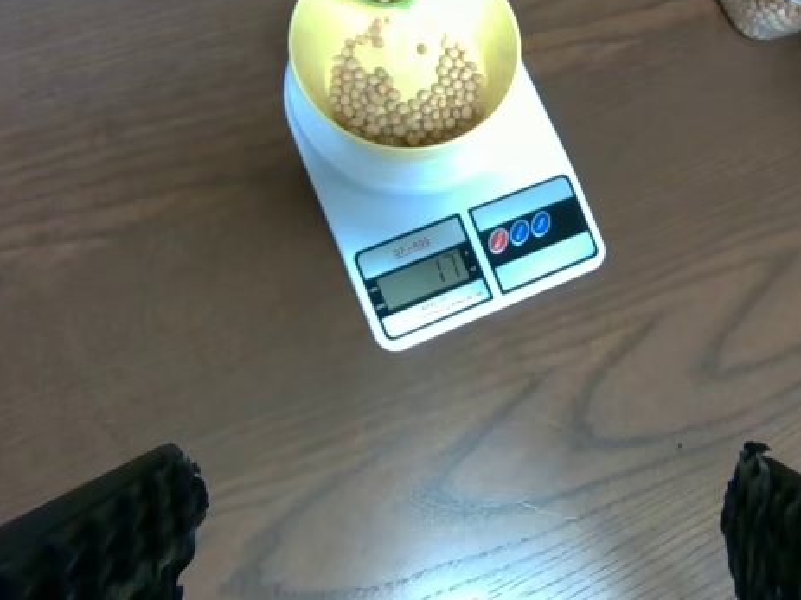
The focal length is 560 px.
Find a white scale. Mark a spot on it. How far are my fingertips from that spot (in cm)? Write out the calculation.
Where the fingertips would meet: at (464, 488), depth ≈ 9.5 cm
White scale: at (455, 248), depth ≈ 33.6 cm
Ahead = object depth − fingertip depth = 33.6 − 9.5 = 24.1 cm
Right of the fingertips ≈ -0.7 cm
Down from the fingertips ≈ -5.8 cm
Total distance = √(ahead² + right² + down²) = √(24.1² + (-0.7)² + (-5.8)²) = 24.8 cm
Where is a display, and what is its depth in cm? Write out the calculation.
Location: (414, 282)
Edge pixels: (383, 294), (462, 264)
Size in pixels = √((462 − 383)² + (294 − 264)²) = 85 px
True size ≈ 5.0 cm
Distance = focal length × true size ÷ size in pixels = 560 × 5.0 ÷ 85 = 32.9 cm
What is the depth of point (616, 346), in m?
0.356
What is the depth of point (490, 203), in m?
0.341
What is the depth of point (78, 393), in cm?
31.6
